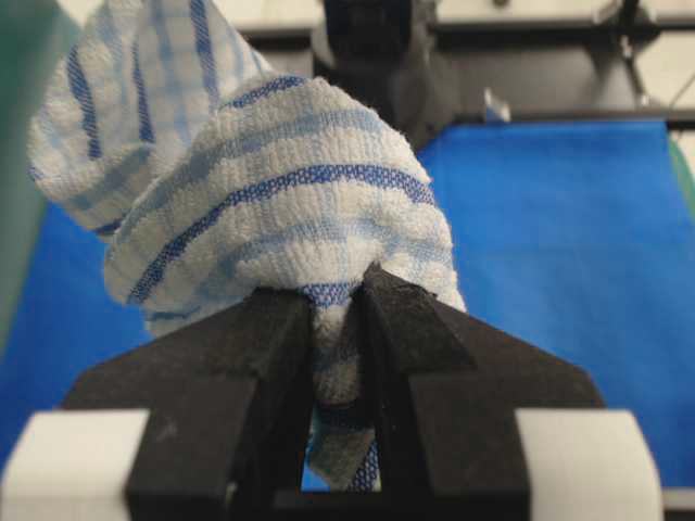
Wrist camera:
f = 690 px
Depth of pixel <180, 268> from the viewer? 13.5 cm
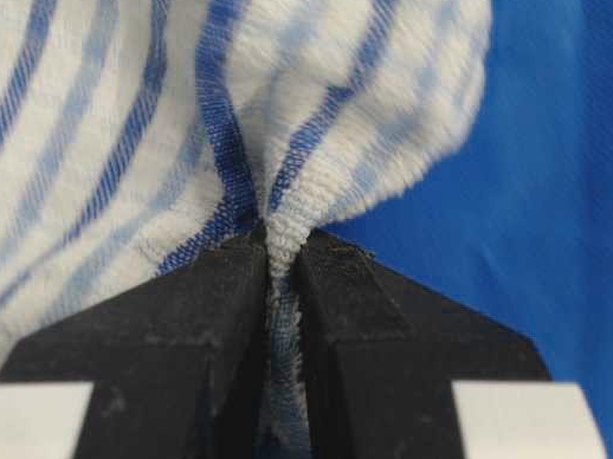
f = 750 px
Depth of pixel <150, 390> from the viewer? 8.4 cm
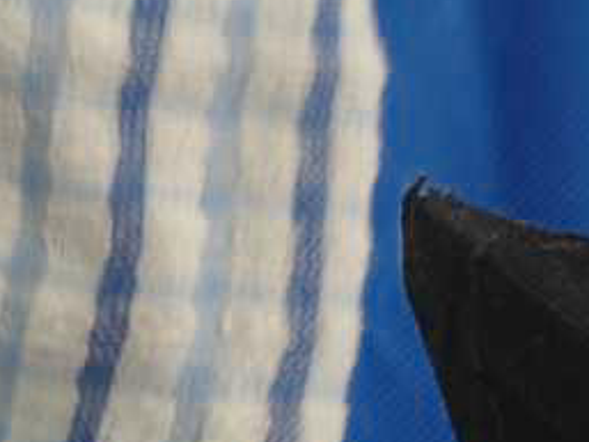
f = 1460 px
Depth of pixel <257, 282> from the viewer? 19.5 cm
